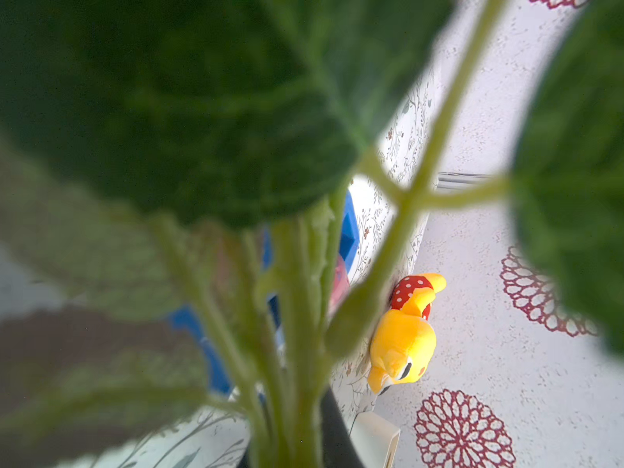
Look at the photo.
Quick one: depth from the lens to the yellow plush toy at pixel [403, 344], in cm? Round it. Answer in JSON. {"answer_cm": 37}
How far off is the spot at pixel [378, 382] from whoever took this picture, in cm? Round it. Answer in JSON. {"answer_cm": 39}
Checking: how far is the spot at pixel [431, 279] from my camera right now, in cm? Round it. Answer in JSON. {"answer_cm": 45}
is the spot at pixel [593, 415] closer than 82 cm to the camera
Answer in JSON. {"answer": true}
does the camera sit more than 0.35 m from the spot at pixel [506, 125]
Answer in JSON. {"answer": true}
